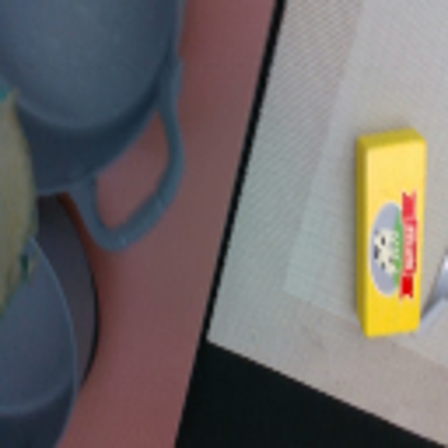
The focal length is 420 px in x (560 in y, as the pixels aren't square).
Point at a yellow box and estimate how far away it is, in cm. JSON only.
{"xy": [390, 166], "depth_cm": 27.2}
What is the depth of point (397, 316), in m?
0.297
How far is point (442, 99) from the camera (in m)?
0.285
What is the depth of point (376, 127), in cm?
28.6
